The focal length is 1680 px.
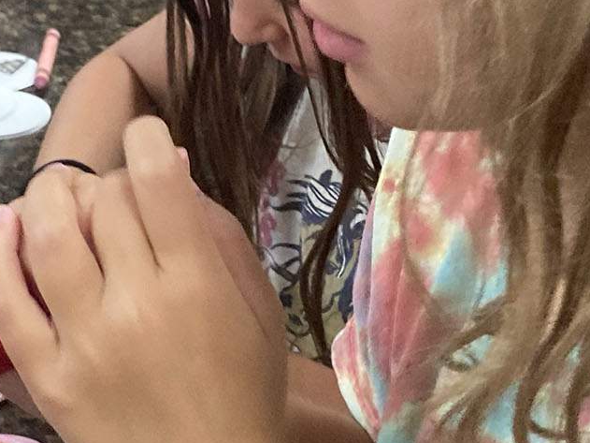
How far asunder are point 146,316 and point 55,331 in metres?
0.03

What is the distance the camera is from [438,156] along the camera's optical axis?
0.78m

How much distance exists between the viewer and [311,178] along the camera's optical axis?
112 centimetres

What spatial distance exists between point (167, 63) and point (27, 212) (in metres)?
0.52

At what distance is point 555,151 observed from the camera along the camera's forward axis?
547 millimetres

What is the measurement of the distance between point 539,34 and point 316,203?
23.7 inches

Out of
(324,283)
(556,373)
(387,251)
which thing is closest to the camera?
(556,373)

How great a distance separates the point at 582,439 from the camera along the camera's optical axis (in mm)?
571

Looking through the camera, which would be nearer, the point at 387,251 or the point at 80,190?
the point at 80,190

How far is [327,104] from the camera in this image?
3.19 ft

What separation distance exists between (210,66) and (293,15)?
270 millimetres

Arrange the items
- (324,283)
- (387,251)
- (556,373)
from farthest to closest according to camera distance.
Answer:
(324,283) > (387,251) > (556,373)

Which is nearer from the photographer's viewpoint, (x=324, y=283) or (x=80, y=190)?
(x=80, y=190)

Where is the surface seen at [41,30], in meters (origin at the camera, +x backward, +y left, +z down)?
(-1.28, 0.19, -0.14)

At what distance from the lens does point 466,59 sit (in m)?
0.54

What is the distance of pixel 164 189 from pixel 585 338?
0.16m

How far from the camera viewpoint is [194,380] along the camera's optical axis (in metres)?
0.61

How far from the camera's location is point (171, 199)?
61cm

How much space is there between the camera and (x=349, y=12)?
1.86 feet

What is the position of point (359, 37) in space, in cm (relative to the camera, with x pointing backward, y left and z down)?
(-57, -2, -6)

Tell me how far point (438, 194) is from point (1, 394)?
0.74 feet

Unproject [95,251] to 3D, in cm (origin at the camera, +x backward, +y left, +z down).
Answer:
(-61, 7, 1)

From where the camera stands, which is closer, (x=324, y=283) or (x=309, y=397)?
(x=309, y=397)
